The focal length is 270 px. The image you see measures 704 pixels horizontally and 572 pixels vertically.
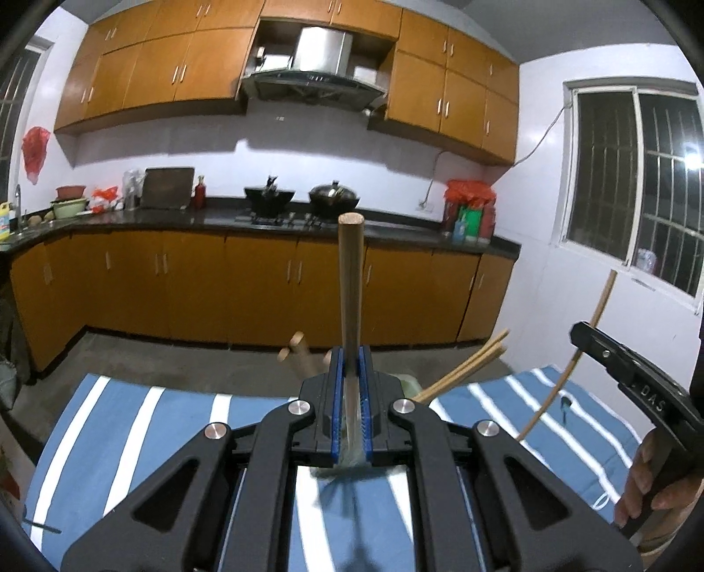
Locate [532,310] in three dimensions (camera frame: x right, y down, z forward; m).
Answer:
(1.274, 0.174, 1.588)

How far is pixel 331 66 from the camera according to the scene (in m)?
1.269

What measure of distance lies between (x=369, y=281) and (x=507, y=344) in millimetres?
1216

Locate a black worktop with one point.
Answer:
(211, 216)

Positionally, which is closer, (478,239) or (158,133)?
(158,133)

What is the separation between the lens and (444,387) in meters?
0.258

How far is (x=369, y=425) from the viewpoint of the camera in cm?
7.1

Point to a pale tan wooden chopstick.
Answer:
(351, 282)

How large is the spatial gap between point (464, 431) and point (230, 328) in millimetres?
1577

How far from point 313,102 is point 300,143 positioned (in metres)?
0.318

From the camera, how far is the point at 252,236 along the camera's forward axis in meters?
1.302

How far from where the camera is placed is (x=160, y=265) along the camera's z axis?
121.7 centimetres

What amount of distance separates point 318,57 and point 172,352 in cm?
201.5

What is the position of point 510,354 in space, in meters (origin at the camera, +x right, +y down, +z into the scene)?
(1.209, 0.521, 1.750)

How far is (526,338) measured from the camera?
5.304 ft

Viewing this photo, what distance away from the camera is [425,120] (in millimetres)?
1465

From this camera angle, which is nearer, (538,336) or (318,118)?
(538,336)

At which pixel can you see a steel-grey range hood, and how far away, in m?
[317, 66], 1.253 m

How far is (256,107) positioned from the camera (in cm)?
152.0

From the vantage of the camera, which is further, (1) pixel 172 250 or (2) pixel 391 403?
(1) pixel 172 250
